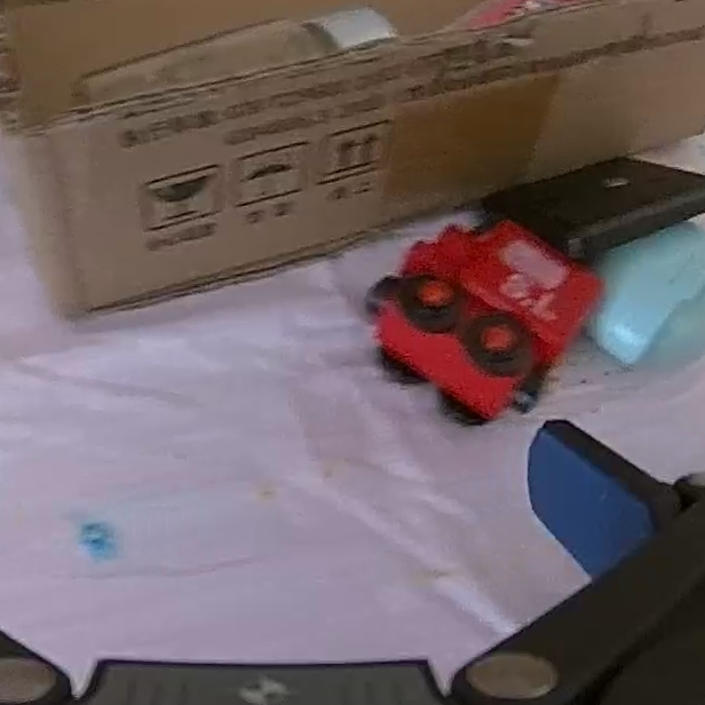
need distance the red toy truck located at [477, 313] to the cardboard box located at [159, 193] 8.8 centimetres
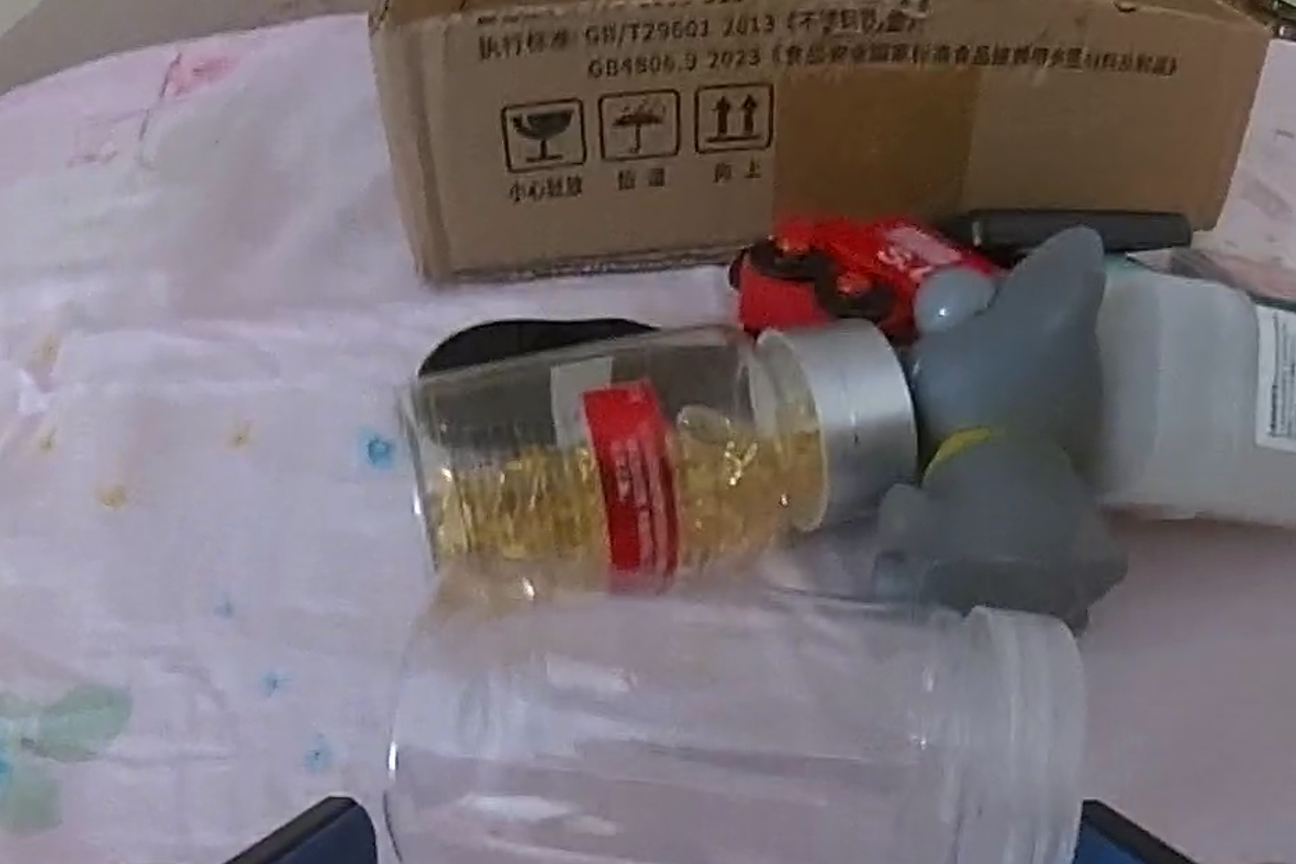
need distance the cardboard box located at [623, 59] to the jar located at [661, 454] 11.9 centimetres
